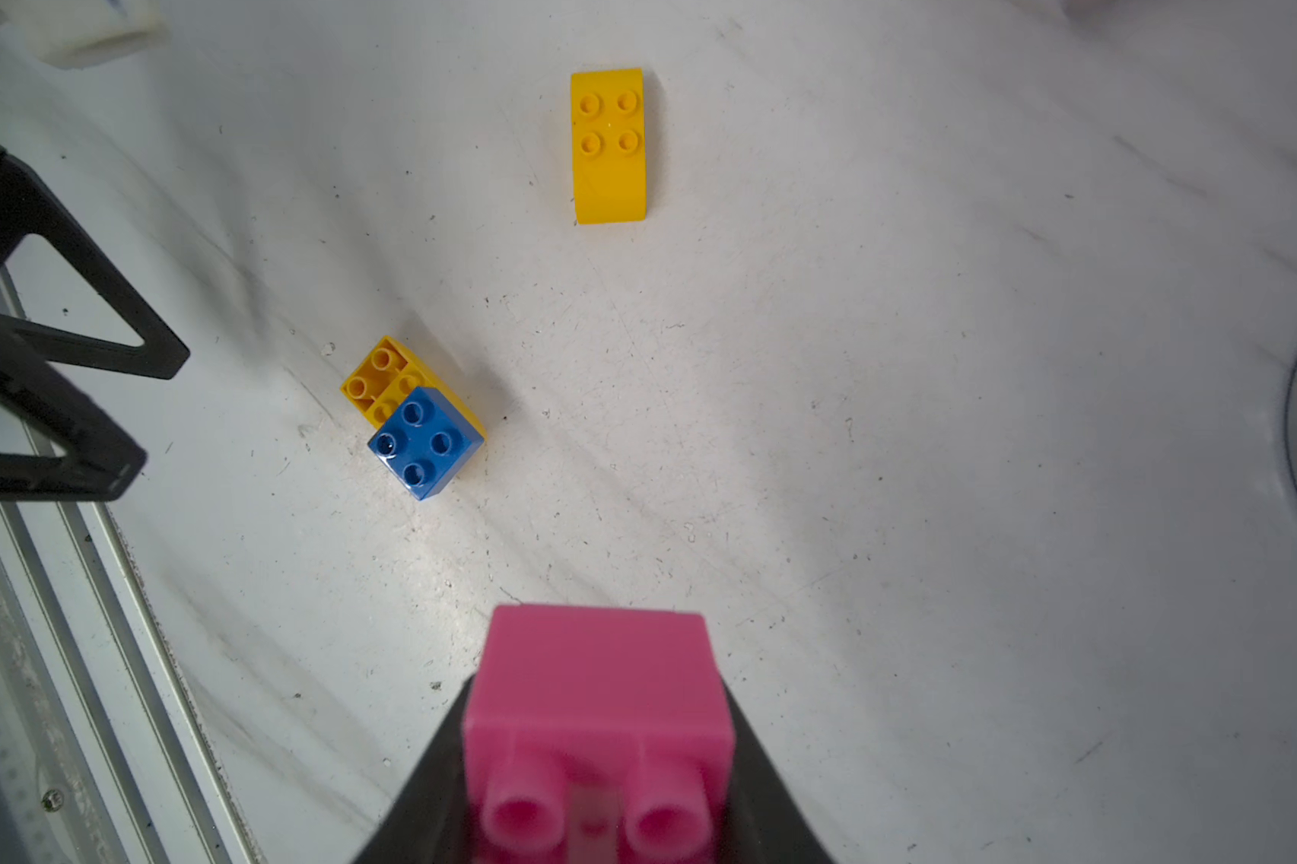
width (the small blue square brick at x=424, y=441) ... 1.4 inches
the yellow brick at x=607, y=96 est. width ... 1.2 inches
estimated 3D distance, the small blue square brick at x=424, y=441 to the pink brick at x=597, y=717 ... 6.4 inches
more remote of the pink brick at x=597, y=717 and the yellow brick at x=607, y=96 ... the yellow brick
